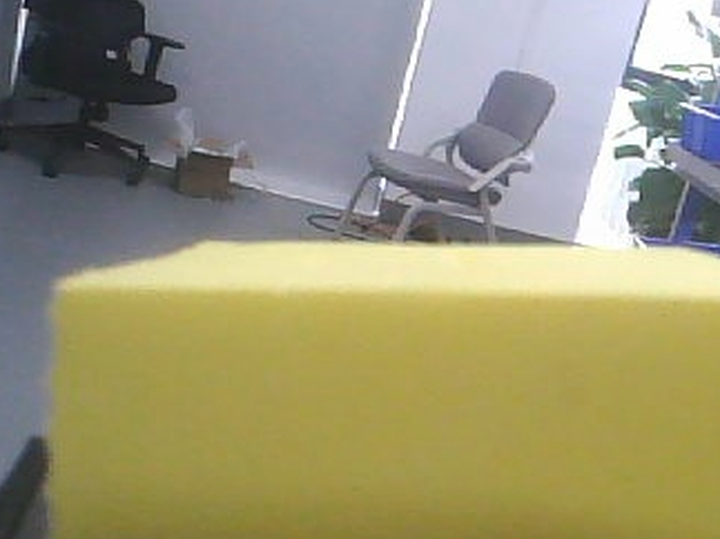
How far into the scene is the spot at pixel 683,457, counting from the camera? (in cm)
7.4 cm

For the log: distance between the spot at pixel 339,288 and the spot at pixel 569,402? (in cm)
1.7 cm

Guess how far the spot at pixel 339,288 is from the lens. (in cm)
7.5 cm

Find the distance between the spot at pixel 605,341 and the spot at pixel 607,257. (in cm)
1.0 cm

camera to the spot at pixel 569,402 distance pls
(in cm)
7.4 cm

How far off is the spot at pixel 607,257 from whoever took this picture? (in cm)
8.2 cm

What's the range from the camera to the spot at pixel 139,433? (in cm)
7.6 cm

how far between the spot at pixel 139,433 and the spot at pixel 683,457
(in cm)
3.7 cm

